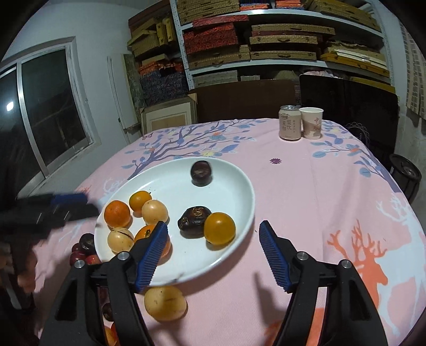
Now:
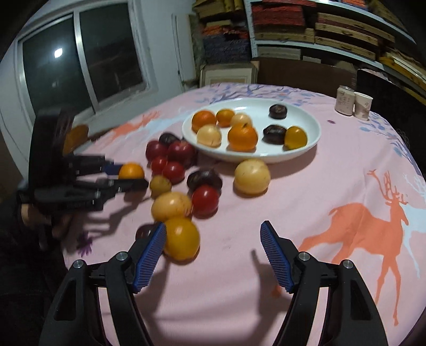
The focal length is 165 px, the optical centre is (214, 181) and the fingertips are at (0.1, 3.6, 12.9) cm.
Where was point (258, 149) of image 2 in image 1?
[176, 250]
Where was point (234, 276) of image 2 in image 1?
out of view
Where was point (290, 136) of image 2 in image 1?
[210, 230]
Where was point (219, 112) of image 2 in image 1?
[132, 198]
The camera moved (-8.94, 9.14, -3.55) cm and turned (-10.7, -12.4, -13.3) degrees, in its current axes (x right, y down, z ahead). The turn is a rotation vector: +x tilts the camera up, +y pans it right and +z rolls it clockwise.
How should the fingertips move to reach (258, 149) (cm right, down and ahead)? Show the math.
In image 1: (176, 250)
Lens distortion: too large to triangulate
Depth by eye ≈ 24.8 cm
Right of the camera ≈ 7.0 cm
Down from the camera ≈ -5.0 cm
Offset = (right, down, depth) - fingertips = (7.0, -5.0, 24.8) - (0.1, 3.6, 12.9) = (6.9, -8.6, 11.9) cm
Between the fingers? no
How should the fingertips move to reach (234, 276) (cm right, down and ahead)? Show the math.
In image 1: out of view, so can't triangulate
Depth by eye ≈ 12.1 cm
Right of the camera ≈ 1.7 cm
Down from the camera ≈ 8.0 cm
Offset = (right, down, depth) - fingertips = (1.7, 8.0, 12.1) - (0.1, 3.6, 12.9) = (1.6, 4.4, -0.8) cm
Between the fingers? no
